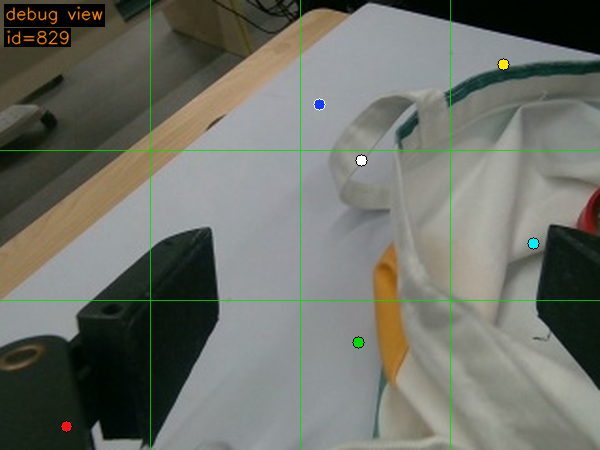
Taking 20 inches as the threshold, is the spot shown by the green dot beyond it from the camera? no
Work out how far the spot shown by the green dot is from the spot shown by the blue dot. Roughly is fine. ~10 inches
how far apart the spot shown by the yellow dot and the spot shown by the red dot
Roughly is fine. ~18 inches
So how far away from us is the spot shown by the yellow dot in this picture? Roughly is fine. ~15 inches
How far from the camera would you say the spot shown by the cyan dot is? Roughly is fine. ~10 inches
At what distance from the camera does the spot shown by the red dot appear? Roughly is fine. ~2 inches
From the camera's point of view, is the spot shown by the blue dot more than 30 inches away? no
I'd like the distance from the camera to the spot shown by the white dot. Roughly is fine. ~11 inches
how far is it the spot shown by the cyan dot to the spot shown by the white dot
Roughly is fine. ~5 inches
